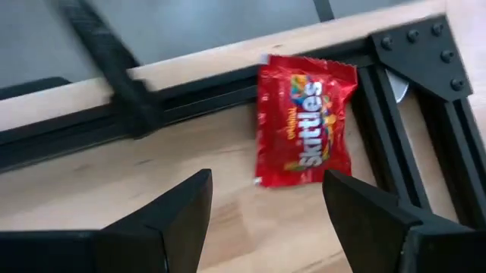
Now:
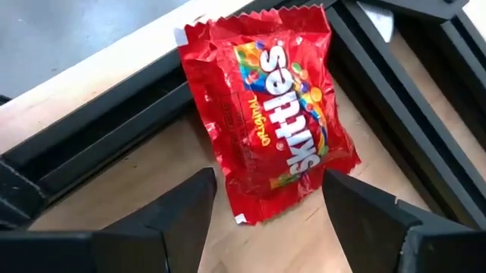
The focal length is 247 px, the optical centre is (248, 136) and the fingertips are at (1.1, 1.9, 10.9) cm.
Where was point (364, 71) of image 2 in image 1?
[372, 116]
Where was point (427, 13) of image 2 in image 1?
[434, 93]
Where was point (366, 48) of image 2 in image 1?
[380, 101]
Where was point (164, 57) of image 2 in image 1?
[250, 67]
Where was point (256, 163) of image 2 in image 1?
[280, 148]
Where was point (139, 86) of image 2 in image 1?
[230, 79]
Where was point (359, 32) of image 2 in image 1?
[379, 90]
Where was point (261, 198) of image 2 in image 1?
[275, 172]
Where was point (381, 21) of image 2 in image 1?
[398, 87]
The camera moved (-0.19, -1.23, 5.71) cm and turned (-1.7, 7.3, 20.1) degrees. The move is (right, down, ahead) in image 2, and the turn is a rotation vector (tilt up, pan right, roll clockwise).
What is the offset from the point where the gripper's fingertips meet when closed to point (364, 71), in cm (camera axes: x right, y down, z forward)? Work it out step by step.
Same point in image 1: (372, 116)
Lens distortion: small
Corrected for the turn = (372, 116) rotated by (1.7, -7.3, -20.1) degrees = (321, 76)
Shift in x = 321 - 364 = -43 px
Pixels from centre = 321 - 248 = 73 px
Depth = (focal length * move right - pixels from centre * move ahead) / shift = (247 * (-0.19) - 73 * 5.71) / (-43) = (-46.93 - 416.83) / (-43) = -463.76 / (-43) = 10.8 cm
Right of the camera = (x - centre x) * depth / focal length = (364 - 248) * 10.8 / 247 = 5.1 cm
Down from the camera = (y - centre y) * depth / focal length = (71 - 136) * 10.8 / 247 = -2.8 cm
From the fingertips = (right, down, depth) - fingertips = (5.1, -2.8, 10.8) - (1.1, 1.9, 10.9) = (4.0, -4.7, -0.1) cm
Is that point where the fingertips would close? no
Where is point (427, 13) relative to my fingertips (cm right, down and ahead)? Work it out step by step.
Same point in image 1: (434, 93)
Lens distortion: small
Corrected for the turn = (434, 93) rotated by (1.7, -7.3, -20.1) degrees = (366, 37)
Shift in x = 366 - 427 = -61 px
Pixels from centre = 366 - 248 = 118 px
Depth = (focal length * move right - pixels from centre * move ahead) / shift = (247 * (-0.19) - 118 * 5.71) / (-61) = (-46.93 - 673.78) / (-61) = -720.71 / (-61) = 11.8 cm
Right of the camera ≈ 8.7 cm
Down from the camera ≈ -6.0 cm
From the fingertips = (right, down, depth) - fingertips = (8.7, -6.0, 11.8) - (1.1, 1.9, 10.9) = (7.6, -7.9, 0.9) cm
Is that point where the fingertips would close? no
